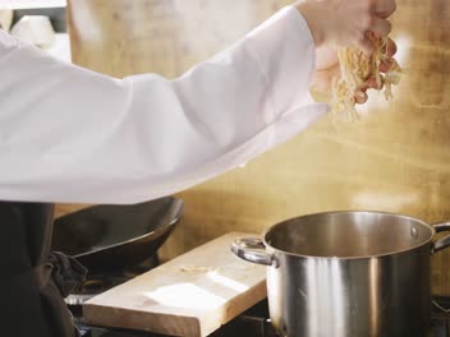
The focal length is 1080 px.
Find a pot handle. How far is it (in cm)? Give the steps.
Pixel: (252, 252)
Edges: (233, 241), (278, 263)
Span in pixels = sqrt((278 - 233)^2 + (263 - 241)^2) = 50 px
Actual span ≈ 6.7 cm
Distance from the camera = focal length * actual span / span in pixels = 1080 * 6.7 / 50 = 144.7 cm
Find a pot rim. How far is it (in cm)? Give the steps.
Pixel: (350, 258)
Edges: (261, 238), (435, 234)
Span in pixels = sqrt((435 - 261)^2 + (238 - 234)^2) = 174 px
Actual span ≈ 23.1 cm
Distance from the camera = focal length * actual span / span in pixels = 1080 * 23.1 / 174 = 143.4 cm
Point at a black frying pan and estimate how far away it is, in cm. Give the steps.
Pixel: (116, 232)
Edges: (53, 247), (179, 218)
Span in pixels = sqrt((179 - 53)^2 + (247 - 218)^2) = 129 px
Actual span ≈ 22.2 cm
Distance from the camera = focal length * actual span / span in pixels = 1080 * 22.2 / 129 = 185.9 cm
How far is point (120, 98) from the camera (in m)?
1.21
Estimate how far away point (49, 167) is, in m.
1.18
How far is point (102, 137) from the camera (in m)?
1.19
